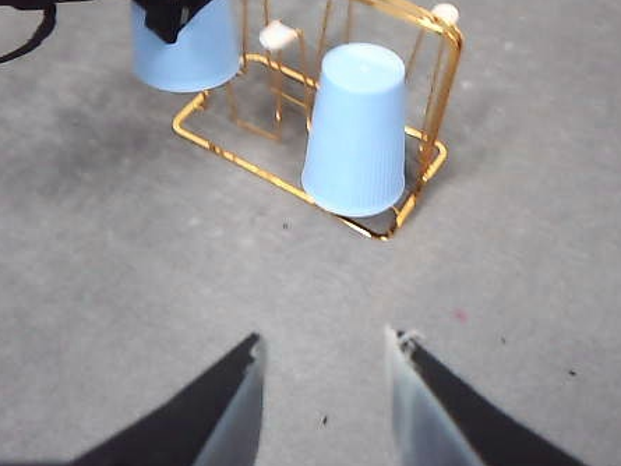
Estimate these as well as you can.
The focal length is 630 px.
Input: In terms of distance from the camera, does the point at column 60, row 456 exceed the point at column 62, row 155? Yes or no?
Output: No.
Input: What's the z-distance of the point at column 578, row 39 from the camera?
Output: 67.4 centimetres.
Input: The point at column 434, row 420 nearer to the lens than the point at column 542, row 80? Yes or no?
Output: Yes.
